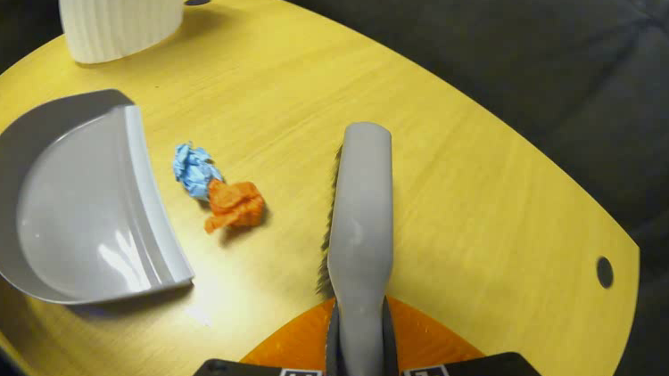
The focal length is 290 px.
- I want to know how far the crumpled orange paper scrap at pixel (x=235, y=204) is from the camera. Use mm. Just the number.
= 175
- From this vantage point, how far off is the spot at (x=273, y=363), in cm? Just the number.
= 8
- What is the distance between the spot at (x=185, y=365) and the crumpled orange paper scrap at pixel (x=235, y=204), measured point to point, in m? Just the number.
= 0.13
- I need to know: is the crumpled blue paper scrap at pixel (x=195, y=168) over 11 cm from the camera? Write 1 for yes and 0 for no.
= 1
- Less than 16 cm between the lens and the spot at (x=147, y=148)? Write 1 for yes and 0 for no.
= 0
